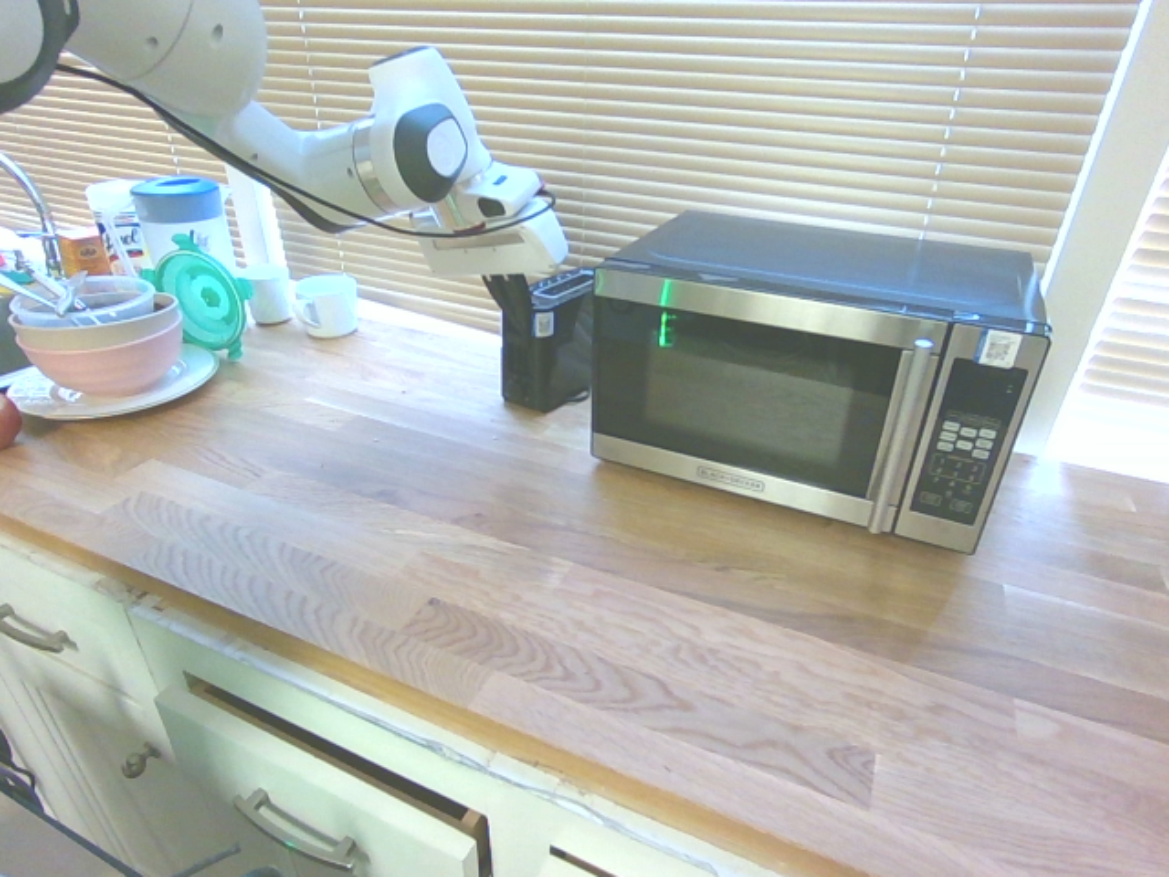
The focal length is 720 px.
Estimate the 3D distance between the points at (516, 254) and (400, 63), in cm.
22.4
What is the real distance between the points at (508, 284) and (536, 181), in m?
0.138
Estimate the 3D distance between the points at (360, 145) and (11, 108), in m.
0.339
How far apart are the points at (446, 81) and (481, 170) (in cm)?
9.1
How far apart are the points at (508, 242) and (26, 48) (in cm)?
50.6
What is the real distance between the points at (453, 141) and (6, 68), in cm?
40.1
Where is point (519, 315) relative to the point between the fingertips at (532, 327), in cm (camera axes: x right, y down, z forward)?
-1.4, -1.2, -2.4
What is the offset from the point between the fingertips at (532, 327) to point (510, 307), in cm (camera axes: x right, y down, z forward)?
-2.6, -2.1, -2.6
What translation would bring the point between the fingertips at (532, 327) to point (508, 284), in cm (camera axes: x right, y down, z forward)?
-2.5, -4.5, -5.6
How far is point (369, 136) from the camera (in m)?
0.664
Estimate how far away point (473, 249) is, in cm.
85.0
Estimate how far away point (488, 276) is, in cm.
88.3
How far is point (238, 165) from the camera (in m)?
0.644
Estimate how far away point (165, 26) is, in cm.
44.9
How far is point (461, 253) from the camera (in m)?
0.865
